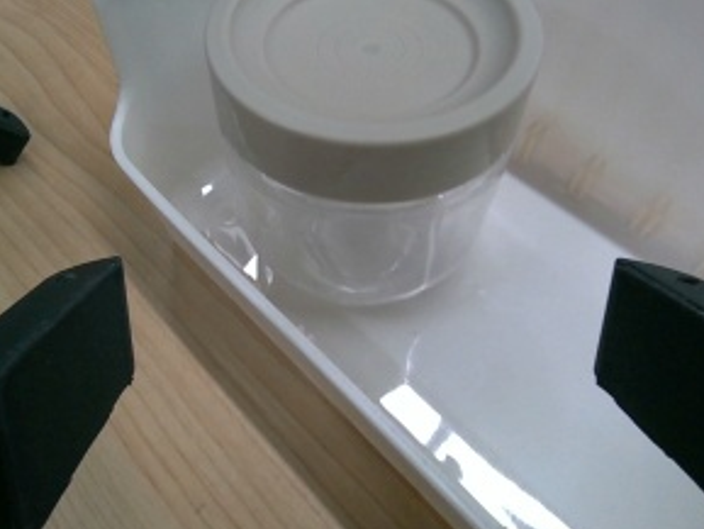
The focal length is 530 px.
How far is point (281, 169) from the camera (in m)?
0.119
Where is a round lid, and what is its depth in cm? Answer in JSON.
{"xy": [371, 52], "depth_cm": 12.9}
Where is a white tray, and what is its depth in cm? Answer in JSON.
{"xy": [673, 164], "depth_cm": 17.2}
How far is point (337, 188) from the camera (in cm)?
11.5
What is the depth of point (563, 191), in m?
0.201
